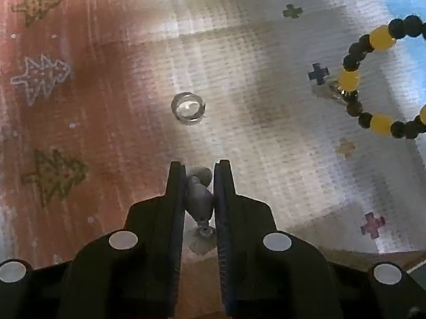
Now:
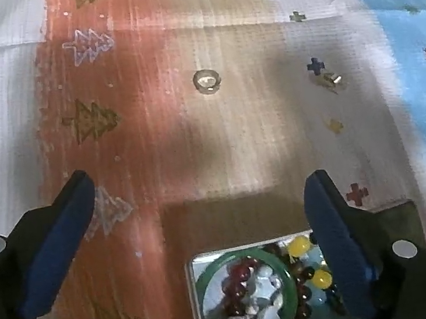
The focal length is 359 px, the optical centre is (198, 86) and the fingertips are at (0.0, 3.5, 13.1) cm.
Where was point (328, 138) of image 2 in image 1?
[339, 164]
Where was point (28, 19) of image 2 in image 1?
out of view
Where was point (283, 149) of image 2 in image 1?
[287, 185]
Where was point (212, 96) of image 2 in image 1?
[197, 126]
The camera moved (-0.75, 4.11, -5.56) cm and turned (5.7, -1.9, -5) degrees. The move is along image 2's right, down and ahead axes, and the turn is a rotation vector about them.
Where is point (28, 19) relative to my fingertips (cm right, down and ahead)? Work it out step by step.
In image 1: out of view, so can't triangulate
Depth by eye ≈ 29.4 cm
Right of the camera ≈ -15.3 cm
Down from the camera ≈ -6.0 cm
From the fingertips = (right, down, depth) − fingertips = (-15.3, -6.0, 29.4) − (0.0, 3.5, 13.1) = (-15.3, -9.5, 16.3) cm
Would the fingertips close on that exact spot? no
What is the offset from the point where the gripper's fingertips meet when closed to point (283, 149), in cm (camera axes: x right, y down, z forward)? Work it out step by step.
In image 1: (287, 185)
Lens distortion: small
Corrected for the turn = (287, 185) rotated by (-5.7, 1.9, 5) degrees = (292, 234)
Parallax in y = 234 − 149 = 85 px
Pixels from centre = 234 − 86 = 148 px
Depth = (focal length × move down − pixels from centre × move ahead) / parallax = (359 × 4.11 − 148 × (-5.56)) / 85 = (1475.49 − (-822.88)) / 85 = 2298.37 / 85 = 27.0 cm
Right of the camera ≈ 6.6 cm
Down from the camera ≈ 4.9 cm
From the fingertips = (right, down, depth) − fingertips = (6.6, 4.9, 27.0) − (0.0, 3.5, 13.1) = (6.6, 1.4, 13.9) cm
Would the fingertips close on that exact spot? no
